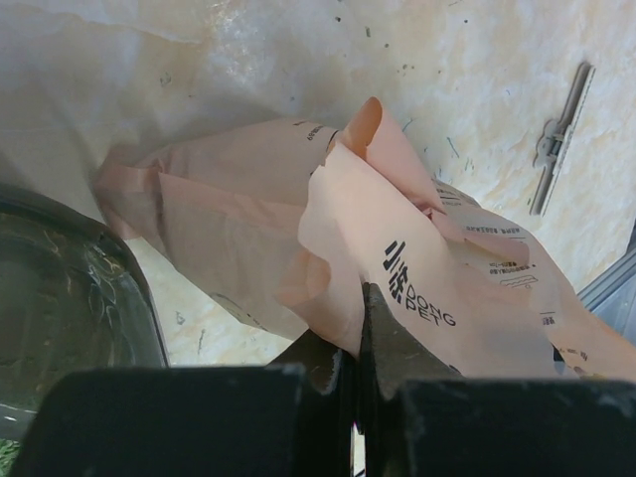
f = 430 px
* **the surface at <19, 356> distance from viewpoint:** 11.4 centimeters
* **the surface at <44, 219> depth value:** 14.2 centimeters
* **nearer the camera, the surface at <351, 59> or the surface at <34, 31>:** the surface at <34, 31>
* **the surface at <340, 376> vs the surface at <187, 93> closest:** the surface at <340, 376>
